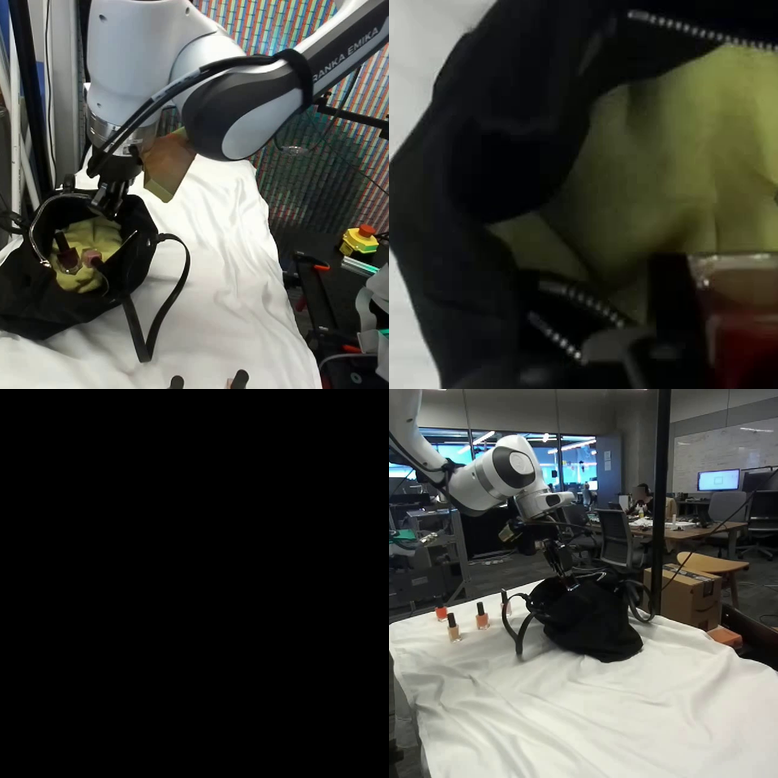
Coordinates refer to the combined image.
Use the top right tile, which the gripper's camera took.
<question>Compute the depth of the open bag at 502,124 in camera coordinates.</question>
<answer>About 17.9 centimetres</answer>
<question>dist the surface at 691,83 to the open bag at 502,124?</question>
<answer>About 11.7 centimetres</answer>
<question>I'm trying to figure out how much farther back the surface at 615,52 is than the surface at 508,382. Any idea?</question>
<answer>About 10.9 centimetres</answer>
